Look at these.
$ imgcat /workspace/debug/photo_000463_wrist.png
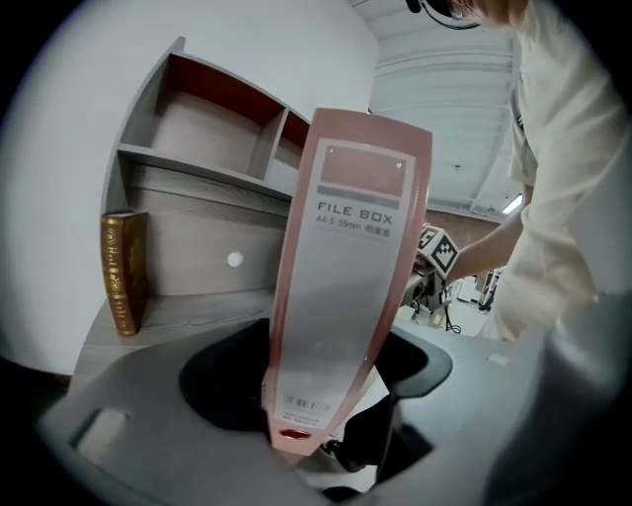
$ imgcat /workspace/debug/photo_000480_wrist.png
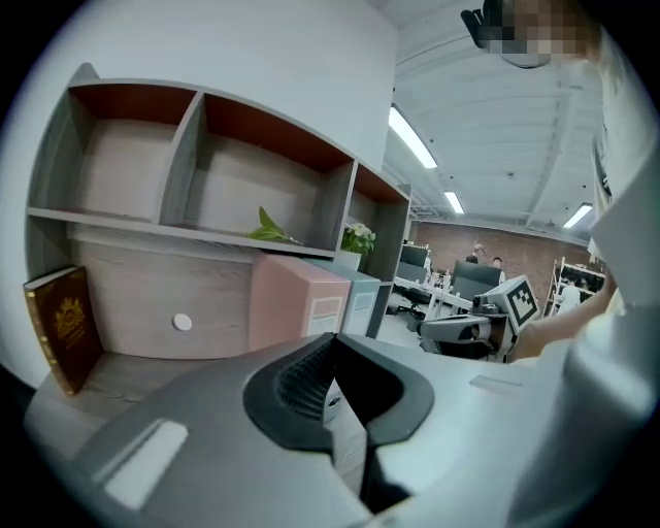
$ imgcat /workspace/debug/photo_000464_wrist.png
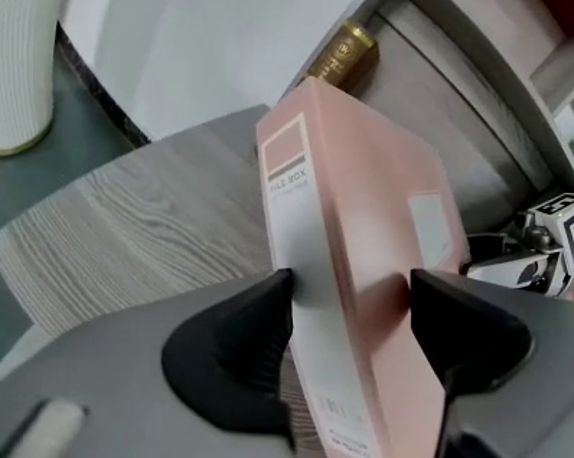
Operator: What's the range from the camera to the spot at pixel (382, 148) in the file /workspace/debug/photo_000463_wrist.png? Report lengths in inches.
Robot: 2.5 inches
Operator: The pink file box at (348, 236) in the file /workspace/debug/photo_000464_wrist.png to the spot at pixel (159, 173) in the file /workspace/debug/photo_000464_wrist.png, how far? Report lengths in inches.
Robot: 8.5 inches
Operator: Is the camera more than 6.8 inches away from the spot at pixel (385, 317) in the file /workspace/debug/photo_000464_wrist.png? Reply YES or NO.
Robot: NO
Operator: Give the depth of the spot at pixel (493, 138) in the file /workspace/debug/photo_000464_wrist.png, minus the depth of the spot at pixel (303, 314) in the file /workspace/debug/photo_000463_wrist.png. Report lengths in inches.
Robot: 7.8 inches
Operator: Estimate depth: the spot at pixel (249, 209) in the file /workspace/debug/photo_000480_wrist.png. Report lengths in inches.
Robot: 12.5 inches
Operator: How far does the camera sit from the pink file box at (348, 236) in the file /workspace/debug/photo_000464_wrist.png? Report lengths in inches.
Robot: 3.3 inches
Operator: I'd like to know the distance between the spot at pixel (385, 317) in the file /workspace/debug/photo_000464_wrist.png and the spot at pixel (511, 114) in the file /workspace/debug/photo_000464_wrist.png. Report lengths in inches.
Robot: 17.6 inches
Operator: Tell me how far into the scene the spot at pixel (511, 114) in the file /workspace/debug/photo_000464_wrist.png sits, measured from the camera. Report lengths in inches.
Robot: 8.6 inches
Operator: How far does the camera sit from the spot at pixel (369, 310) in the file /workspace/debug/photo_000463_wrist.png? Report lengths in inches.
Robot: 2.8 inches
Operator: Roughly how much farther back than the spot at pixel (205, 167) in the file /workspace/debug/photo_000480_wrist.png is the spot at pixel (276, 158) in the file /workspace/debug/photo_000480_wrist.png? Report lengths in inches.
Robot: 3.2 inches
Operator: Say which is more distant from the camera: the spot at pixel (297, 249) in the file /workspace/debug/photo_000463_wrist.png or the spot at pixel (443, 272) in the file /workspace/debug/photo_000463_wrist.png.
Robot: the spot at pixel (443, 272) in the file /workspace/debug/photo_000463_wrist.png
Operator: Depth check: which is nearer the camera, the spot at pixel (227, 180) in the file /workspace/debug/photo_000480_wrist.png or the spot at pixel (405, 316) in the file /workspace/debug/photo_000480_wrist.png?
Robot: the spot at pixel (227, 180) in the file /workspace/debug/photo_000480_wrist.png
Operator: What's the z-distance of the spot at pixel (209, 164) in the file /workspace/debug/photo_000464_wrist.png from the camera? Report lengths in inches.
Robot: 10.3 inches
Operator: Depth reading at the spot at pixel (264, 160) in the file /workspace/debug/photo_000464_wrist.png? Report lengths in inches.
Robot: 4.2 inches
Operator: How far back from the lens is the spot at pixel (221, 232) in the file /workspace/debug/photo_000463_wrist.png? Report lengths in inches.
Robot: 15.3 inches
